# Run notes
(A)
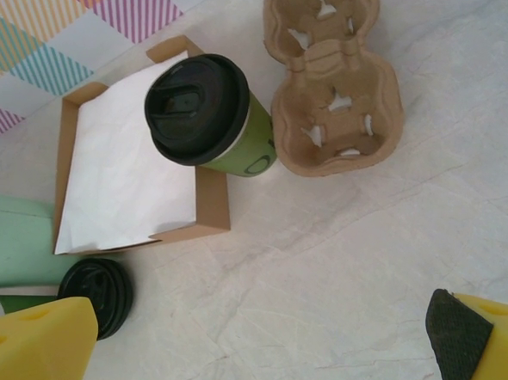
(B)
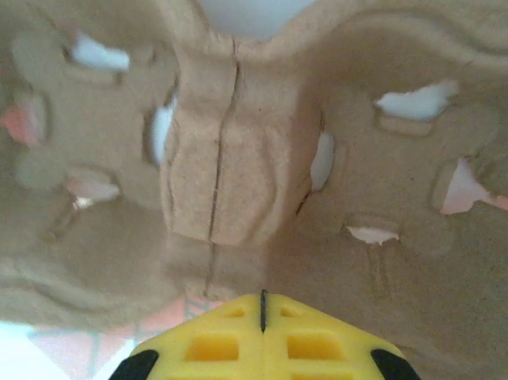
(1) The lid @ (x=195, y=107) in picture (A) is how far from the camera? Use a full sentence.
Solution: The depth of the lid @ (x=195, y=107) in picture (A) is 244 millimetres.
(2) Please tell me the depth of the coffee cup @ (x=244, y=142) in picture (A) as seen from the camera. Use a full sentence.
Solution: Along the camera's viewing axis, the coffee cup @ (x=244, y=142) in picture (A) is 259 millimetres out.
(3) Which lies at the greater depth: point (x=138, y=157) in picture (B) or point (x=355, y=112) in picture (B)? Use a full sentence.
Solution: Of point (x=138, y=157) in picture (B) and point (x=355, y=112) in picture (B), the one farther from the camera is point (x=138, y=157) in picture (B).
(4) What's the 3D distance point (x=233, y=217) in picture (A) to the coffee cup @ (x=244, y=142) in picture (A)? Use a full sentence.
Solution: Taking depth into account, point (x=233, y=217) in picture (A) and the coffee cup @ (x=244, y=142) in picture (A) are 114 millimetres apart.
